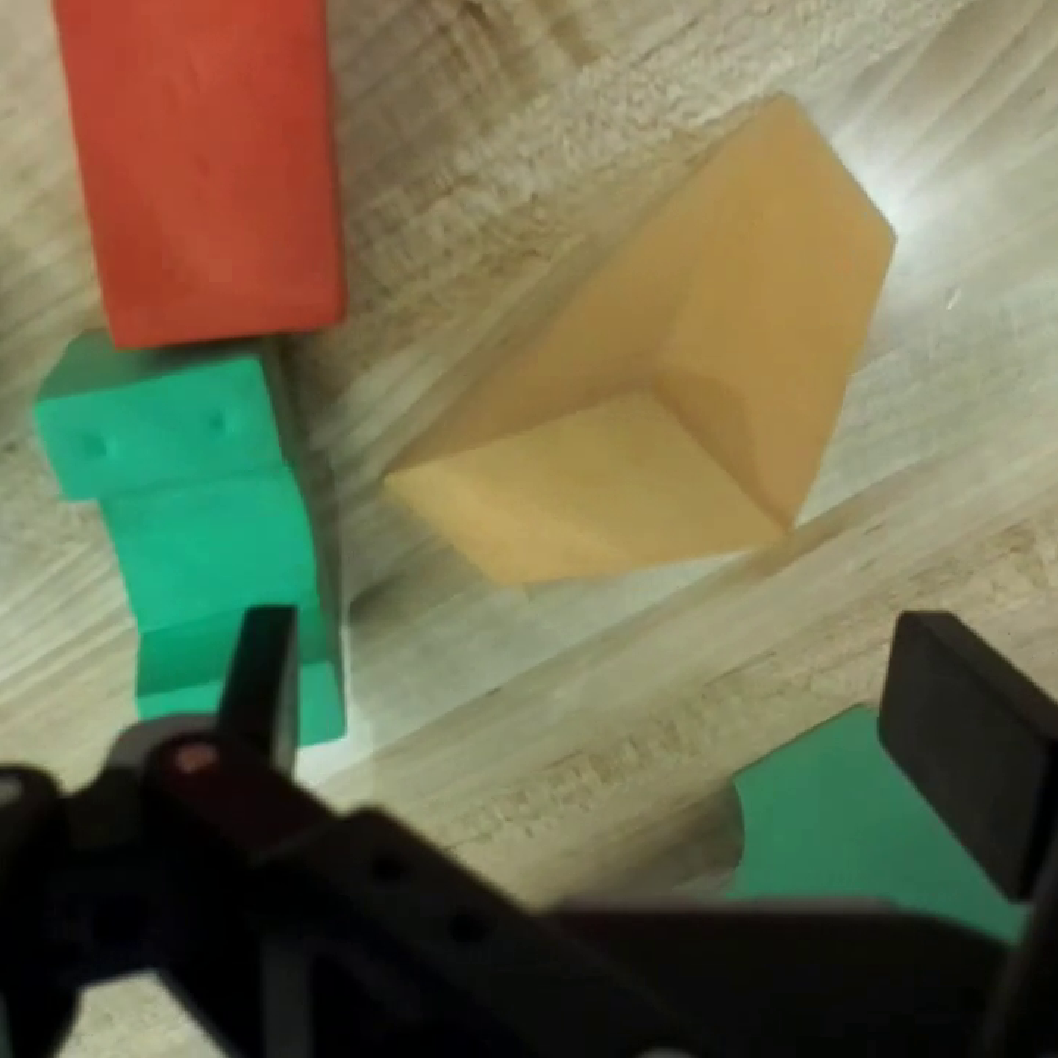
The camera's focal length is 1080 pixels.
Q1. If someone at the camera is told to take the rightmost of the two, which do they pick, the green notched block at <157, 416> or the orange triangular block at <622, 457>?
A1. the orange triangular block

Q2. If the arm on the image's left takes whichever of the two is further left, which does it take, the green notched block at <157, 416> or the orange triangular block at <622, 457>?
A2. the green notched block

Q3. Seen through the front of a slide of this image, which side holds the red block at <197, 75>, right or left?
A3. left

